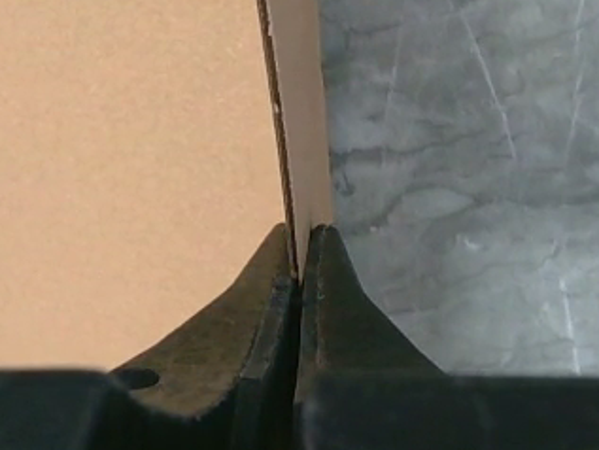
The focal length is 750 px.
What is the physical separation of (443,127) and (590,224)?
0.040 metres

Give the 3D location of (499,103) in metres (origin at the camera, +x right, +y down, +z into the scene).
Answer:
(0.044, -0.027, 0.161)

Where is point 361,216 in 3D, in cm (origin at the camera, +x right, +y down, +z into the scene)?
(1.5, -0.2, 18.3)

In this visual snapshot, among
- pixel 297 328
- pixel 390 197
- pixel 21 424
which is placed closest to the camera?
pixel 21 424

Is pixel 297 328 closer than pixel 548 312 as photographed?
Yes

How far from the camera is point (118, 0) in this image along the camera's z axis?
0.168 metres

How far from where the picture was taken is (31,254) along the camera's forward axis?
21.0cm

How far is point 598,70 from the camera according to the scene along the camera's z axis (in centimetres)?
15.1

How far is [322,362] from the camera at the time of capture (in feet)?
0.273

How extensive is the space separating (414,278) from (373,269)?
0.035 feet

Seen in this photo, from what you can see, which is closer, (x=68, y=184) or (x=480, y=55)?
(x=480, y=55)

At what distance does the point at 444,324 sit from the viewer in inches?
7.44

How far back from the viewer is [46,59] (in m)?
0.181

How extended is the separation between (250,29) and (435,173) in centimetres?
5.4

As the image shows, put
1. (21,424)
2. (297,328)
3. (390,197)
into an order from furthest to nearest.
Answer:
(390,197) → (297,328) → (21,424)

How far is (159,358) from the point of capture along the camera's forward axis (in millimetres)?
85

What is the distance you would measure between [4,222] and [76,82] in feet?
0.167

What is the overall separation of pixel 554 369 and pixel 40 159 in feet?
0.462

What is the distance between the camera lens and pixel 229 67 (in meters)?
0.164

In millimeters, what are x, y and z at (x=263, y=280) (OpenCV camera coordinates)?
(-5, 8, 113)

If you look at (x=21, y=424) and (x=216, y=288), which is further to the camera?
(x=216, y=288)

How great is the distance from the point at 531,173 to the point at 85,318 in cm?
12.8

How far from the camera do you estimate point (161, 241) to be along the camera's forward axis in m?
0.193
